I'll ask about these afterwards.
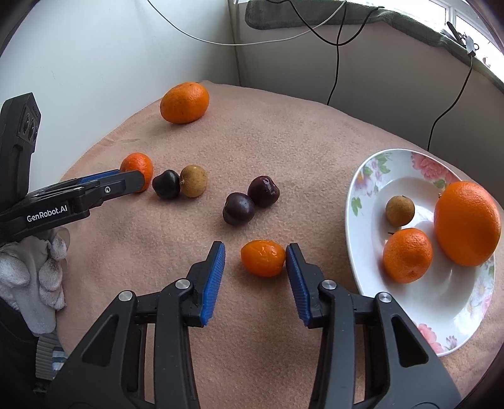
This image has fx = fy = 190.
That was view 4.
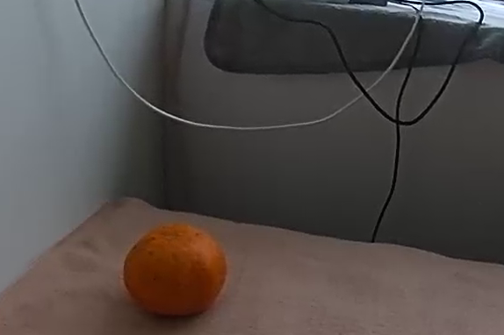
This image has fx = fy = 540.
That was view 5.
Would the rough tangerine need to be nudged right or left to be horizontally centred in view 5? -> right
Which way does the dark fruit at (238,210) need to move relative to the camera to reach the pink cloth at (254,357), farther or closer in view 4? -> closer
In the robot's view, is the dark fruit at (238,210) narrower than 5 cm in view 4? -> yes
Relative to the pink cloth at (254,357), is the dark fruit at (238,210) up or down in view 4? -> up
